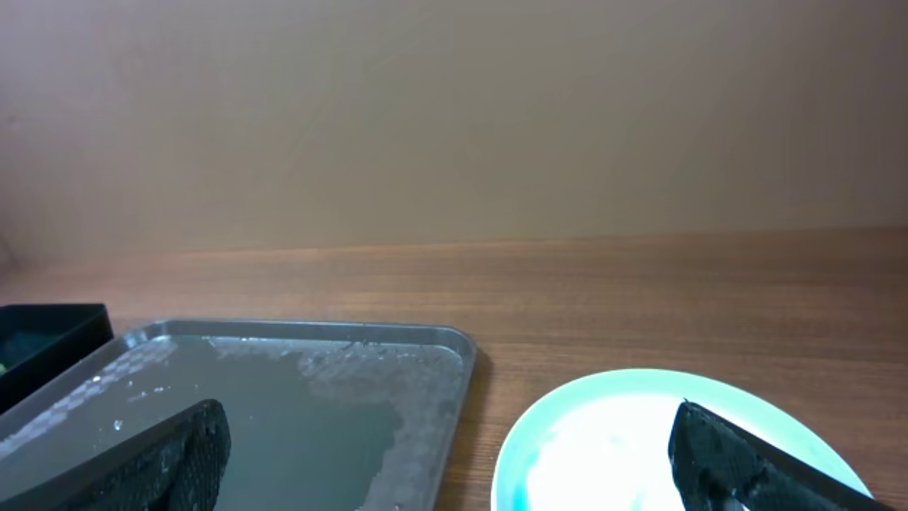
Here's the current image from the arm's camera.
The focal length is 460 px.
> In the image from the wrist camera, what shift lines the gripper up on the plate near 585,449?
8.7 centimeters to the right, 16.9 centimeters down
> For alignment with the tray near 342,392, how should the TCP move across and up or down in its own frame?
9.2 centimeters to the left, 19.6 centimeters down
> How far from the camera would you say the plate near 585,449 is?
About 29.9 centimeters
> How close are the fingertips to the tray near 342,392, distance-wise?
About 31.7 centimeters
